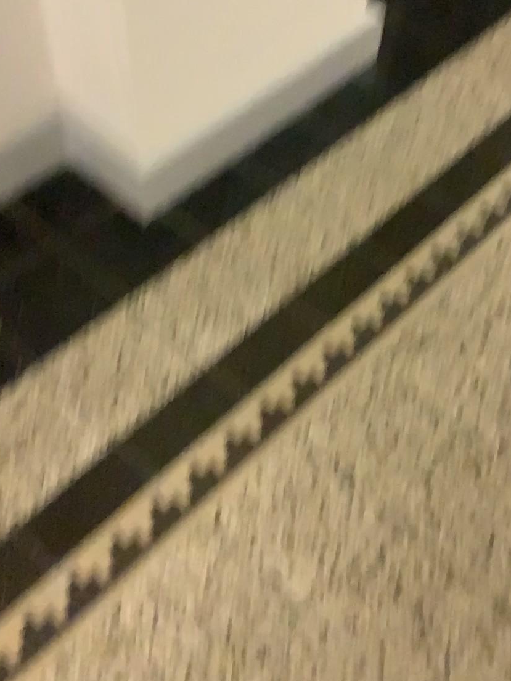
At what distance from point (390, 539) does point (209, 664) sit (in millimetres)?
328

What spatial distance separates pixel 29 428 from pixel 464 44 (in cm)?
121

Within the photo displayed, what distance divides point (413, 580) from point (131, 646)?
412 mm

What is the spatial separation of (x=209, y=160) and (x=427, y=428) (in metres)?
0.68

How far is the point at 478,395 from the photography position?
1.66 meters

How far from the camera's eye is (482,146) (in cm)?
196

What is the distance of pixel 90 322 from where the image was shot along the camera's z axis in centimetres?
177

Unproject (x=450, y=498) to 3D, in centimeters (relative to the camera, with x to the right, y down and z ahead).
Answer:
(31, 25, 155)

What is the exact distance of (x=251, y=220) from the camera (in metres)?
1.93

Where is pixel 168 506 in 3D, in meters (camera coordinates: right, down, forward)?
(-0.13, 0.25, 1.52)

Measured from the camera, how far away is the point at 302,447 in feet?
5.35

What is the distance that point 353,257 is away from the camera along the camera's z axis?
191cm

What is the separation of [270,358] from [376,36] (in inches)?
31.5

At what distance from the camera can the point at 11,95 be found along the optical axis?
179 centimetres

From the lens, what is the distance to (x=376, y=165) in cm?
210

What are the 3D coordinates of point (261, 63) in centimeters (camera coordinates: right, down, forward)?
(1, -54, 189)

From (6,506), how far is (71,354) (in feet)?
1.04

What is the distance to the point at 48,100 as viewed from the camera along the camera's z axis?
1.85 meters
